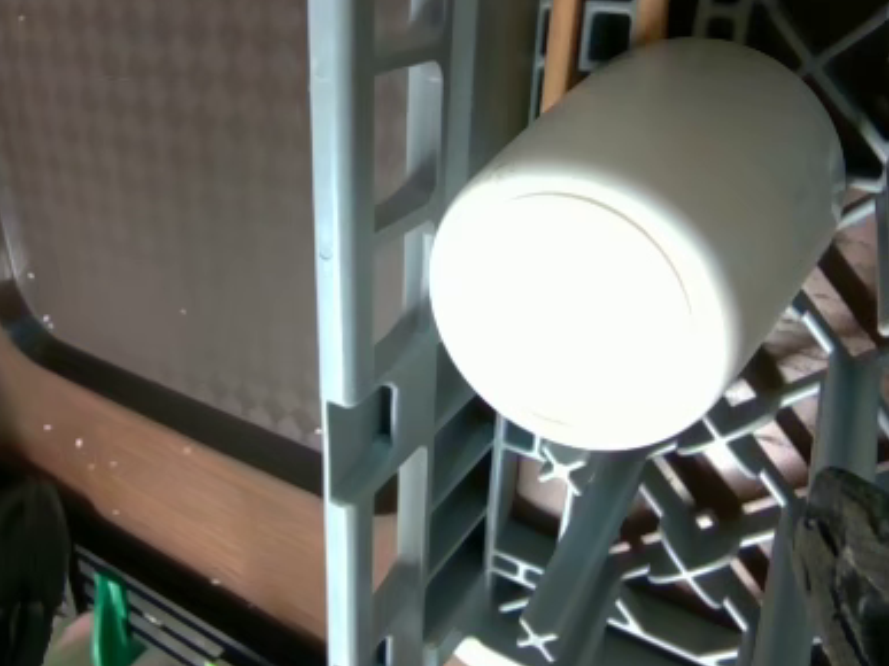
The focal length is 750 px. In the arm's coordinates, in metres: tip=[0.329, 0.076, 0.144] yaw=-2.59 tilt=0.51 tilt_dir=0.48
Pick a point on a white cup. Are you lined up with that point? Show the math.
White cup: pixel (632, 246)
Going straight down, the gripper lands at: (548, 371)
Offset right in the image ≈ 0.012 m
Offset up in the image ≈ 0.027 m
Image right, in the arm's axes = (cos(yaw), sin(yaw)) = (cos(-2.59), sin(-2.59)) = (-0.852, -0.524)
Image up, in the arm's axes = (-sin(yaw), cos(yaw)) = (0.524, -0.852)
Move = offset right × image right + offset up × image up = 0.012 × (-0.852, -0.524) + 0.027 × (0.524, -0.852) = (0.004, -0.029) m
Target = tip + move = (0.329, 0.076) + (0.004, -0.029) = (0.333, 0.047) m
Distance to move = √(0.004² + (-0.029)²) = 0.029 m
Lined up (within 0.02 m)? 0.029 ≥ 0.02, so no
